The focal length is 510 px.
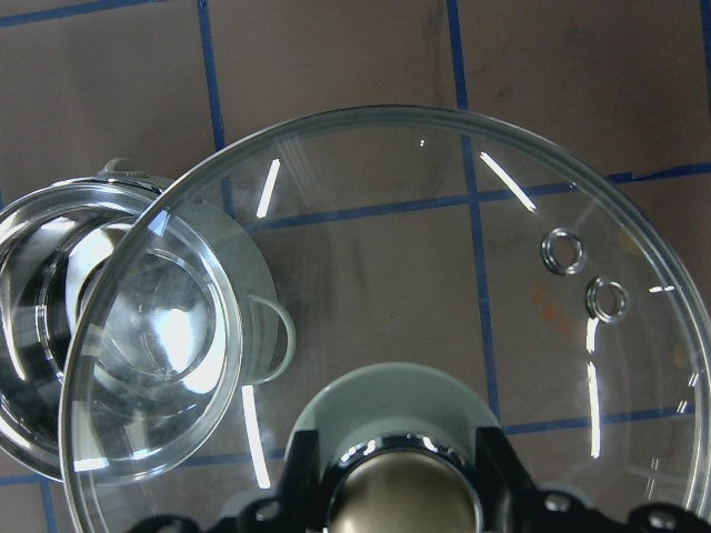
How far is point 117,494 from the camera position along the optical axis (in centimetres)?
20.3

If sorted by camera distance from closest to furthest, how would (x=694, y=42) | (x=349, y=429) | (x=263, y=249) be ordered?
(x=349, y=429)
(x=263, y=249)
(x=694, y=42)

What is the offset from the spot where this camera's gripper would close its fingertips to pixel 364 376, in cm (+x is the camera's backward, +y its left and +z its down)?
(0.0, 1.0, -2.4)

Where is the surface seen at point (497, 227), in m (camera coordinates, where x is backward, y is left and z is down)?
(-0.491, -0.129, -0.034)

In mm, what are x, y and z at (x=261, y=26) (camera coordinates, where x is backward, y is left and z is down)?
(-502, 98, -232)

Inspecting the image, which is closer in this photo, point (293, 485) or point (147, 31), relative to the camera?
point (293, 485)

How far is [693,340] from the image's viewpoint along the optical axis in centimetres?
18.4

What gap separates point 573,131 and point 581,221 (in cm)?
34.1

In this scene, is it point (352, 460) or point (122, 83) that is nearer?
point (352, 460)

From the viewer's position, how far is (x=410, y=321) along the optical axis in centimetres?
50.9

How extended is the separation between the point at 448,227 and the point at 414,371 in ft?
1.135

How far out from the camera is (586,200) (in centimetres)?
18.9

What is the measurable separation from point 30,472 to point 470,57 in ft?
2.054

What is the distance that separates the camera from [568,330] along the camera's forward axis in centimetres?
48.9

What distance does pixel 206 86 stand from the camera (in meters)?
0.509

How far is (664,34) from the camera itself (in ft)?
1.588

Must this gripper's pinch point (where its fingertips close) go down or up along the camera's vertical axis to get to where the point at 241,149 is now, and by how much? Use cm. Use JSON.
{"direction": "up", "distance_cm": 10.1}

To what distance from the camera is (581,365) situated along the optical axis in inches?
19.43

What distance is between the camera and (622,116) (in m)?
0.491

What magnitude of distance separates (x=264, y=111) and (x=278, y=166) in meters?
0.330

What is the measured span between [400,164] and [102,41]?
324mm

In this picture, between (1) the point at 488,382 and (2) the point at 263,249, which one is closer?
(2) the point at 263,249

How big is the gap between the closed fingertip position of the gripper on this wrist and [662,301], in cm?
11.3

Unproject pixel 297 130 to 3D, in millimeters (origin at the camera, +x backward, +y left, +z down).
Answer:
(-188, 24, -49)

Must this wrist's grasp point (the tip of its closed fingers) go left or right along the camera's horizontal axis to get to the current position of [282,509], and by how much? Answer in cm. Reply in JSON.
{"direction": "left", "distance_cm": 2.8}

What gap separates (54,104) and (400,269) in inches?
15.19

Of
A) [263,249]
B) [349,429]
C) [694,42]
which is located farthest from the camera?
[694,42]
